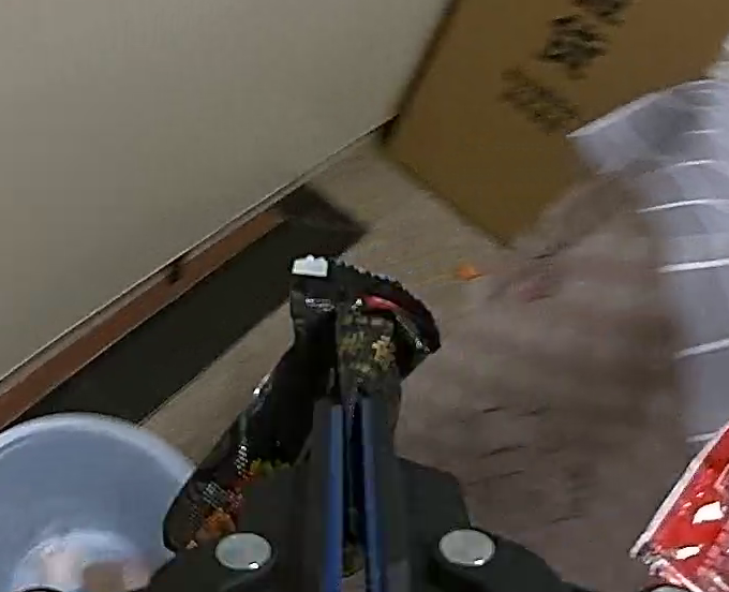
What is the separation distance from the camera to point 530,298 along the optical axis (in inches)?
12.56

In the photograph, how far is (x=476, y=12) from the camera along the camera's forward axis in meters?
1.117

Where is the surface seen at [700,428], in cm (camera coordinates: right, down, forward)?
(11.4, 4.6, 20.0)

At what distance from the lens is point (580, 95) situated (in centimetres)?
110.1

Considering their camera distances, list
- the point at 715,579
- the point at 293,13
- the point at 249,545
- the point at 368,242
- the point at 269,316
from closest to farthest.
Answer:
the point at 249,545 < the point at 715,579 < the point at 293,13 < the point at 269,316 < the point at 368,242

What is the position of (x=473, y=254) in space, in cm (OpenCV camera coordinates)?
(21.8, -8.1, 130.7)

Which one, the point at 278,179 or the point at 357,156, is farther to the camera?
the point at 357,156

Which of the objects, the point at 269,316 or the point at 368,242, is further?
the point at 368,242

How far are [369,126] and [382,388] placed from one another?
1193mm

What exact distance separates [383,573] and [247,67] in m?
0.739

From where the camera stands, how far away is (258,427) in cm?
13.7

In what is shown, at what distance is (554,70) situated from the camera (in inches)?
43.24

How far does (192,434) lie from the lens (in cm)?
86.0

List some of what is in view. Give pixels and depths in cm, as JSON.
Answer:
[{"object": "cardboard box", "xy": [597, 19], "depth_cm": 101.1}, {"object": "light blue trash bin", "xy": [50, 502], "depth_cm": 63.1}, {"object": "black snack wrapper", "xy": [361, 330], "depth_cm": 13.9}]

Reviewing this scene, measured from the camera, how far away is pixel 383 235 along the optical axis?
1.242 m

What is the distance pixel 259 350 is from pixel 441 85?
63.4 cm

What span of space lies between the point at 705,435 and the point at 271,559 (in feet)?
0.563

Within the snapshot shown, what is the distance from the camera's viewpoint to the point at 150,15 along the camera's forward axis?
1.740ft
